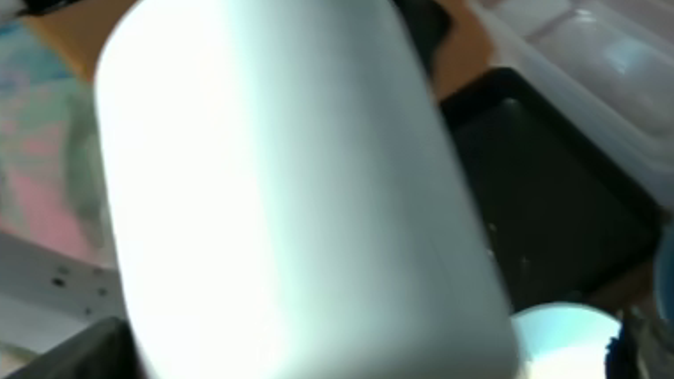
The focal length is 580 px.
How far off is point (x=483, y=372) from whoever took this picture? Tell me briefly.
In camera coordinates, point (x=483, y=372) has a depth of 7.8 centimetres.
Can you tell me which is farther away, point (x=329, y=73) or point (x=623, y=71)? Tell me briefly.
Between point (x=623, y=71) and point (x=329, y=73), the one that lies farther from the camera is point (x=623, y=71).
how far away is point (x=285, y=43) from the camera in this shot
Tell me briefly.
In this image, the depth of point (x=285, y=43) is roughly 9.4 centimetres.
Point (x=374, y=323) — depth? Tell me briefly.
Seen from the camera, point (x=374, y=323) lies at a depth of 7.2 centimetres.
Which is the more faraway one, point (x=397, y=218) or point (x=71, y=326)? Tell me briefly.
Of point (x=397, y=218) and point (x=71, y=326), the one with the larger depth is point (x=71, y=326).
